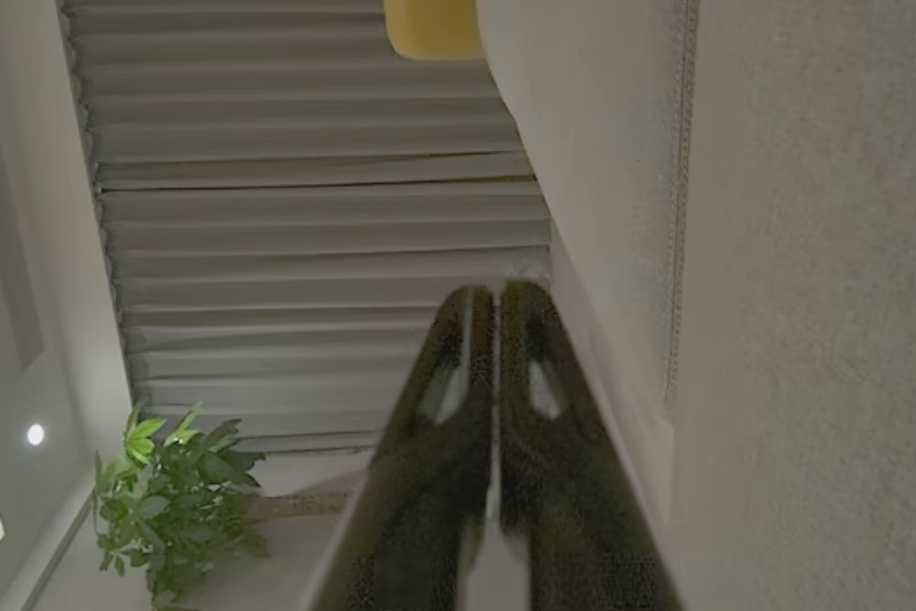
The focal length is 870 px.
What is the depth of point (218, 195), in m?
4.011
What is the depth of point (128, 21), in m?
3.745
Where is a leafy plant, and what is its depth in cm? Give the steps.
Position in the image: (178, 487)
Endpoints: (95, 522), (250, 510)
Apparent span = sqrt((250 - 95)**2 + (522 - 510)**2) = 155 px
Actual span ~ 61.3 cm
Distance from the camera = focal length * actual span / apparent span = 870 * 61.3 / 155 = 344.1 cm
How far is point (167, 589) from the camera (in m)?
3.402
